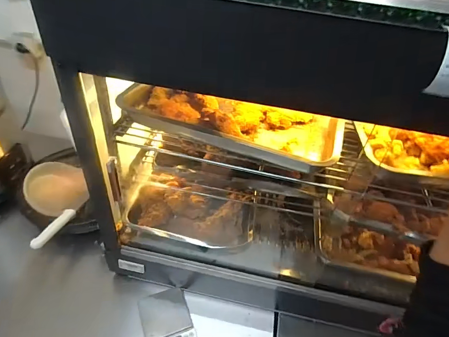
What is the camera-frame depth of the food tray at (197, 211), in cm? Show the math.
Edges: (131, 204), (253, 235)
Actual size across the line of sight ≈ 28.8 cm
Apparent size = √((253 - 131)² + (235 - 204)²) = 126 px
Focal length ≈ 310 px
Depth = focal length × actual size / apparent size = 310 × 28.8 / 126 = 70.9 cm
